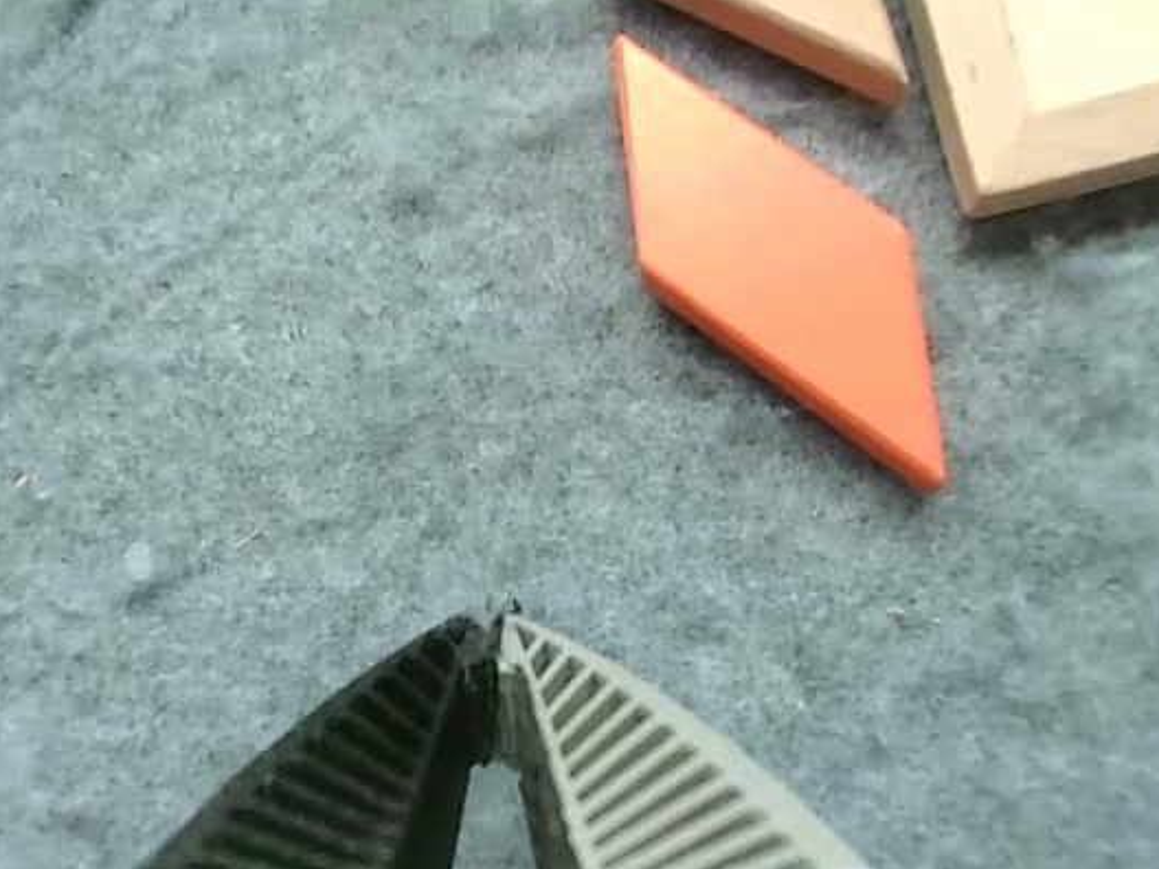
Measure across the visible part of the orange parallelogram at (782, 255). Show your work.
Physical span ≈ 2.6 cm
Endpoints: (718, 345), (838, 180)
Apparent span = √((838 - 718)² + (345 - 180)²) = 204 px
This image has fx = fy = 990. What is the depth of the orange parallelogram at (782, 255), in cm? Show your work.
Distance = focal length · physical span / apparent span = 990 · 2.6 / 204 = 12.6 cm
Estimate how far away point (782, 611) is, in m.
0.13
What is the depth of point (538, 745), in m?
0.11
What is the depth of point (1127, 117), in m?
0.12
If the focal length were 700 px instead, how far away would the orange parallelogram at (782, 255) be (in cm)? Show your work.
Distance = focal length · physical span / apparent span = 700 · 2.6 / 204 = 8.9 cm
